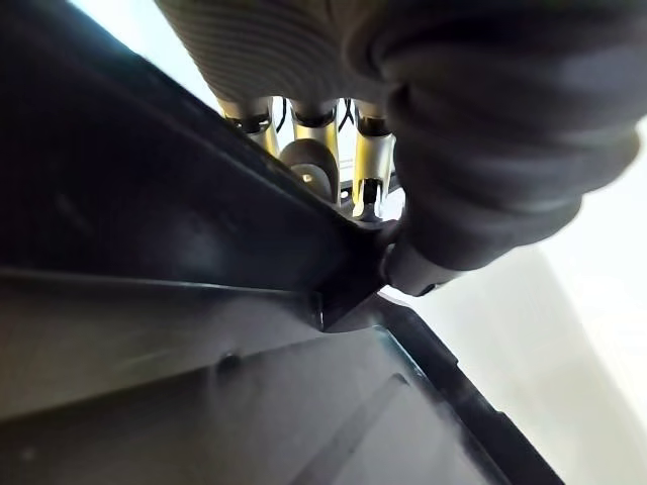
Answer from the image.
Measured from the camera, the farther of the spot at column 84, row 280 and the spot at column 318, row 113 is the spot at column 318, row 113.
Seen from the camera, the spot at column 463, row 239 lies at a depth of 75 mm.
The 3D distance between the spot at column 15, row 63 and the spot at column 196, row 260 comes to 45 mm.
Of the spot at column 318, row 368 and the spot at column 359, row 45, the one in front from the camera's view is the spot at column 359, row 45.
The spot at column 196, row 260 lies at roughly 76 mm from the camera.
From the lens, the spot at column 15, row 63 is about 38 mm away.
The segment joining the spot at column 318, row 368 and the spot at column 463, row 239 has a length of 60 mm.
